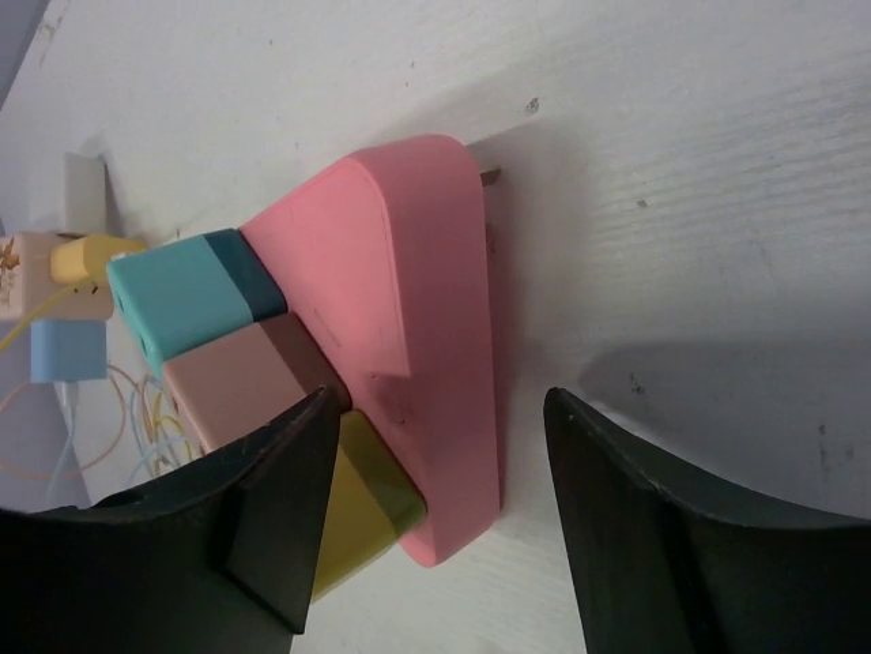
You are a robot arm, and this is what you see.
Is the yellow plug near [83, 258] inside 63cm of the manipulator's finger tips? Write 1 for yes and 0 for no.

1

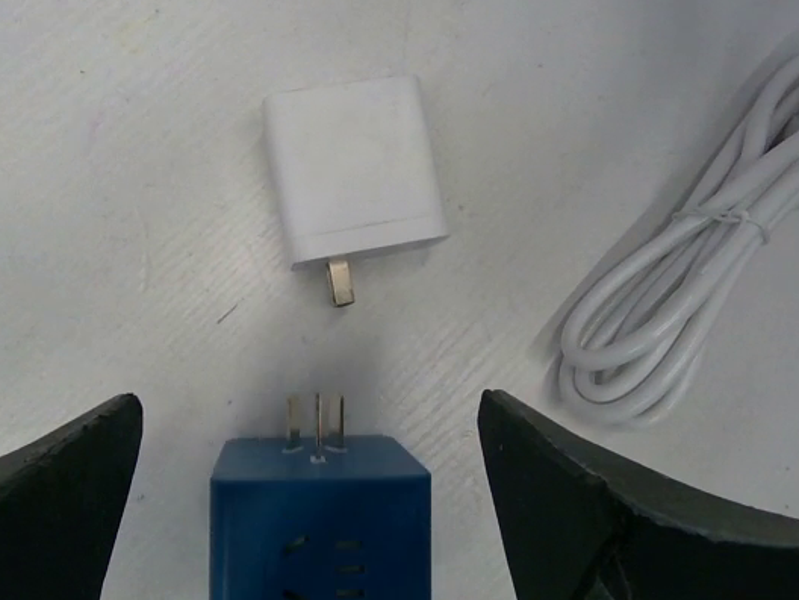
Is the dark blue plug cube near [320, 544] inside 6cm of the manipulator's finger tips? Write 1 for yes and 0 for no.

1

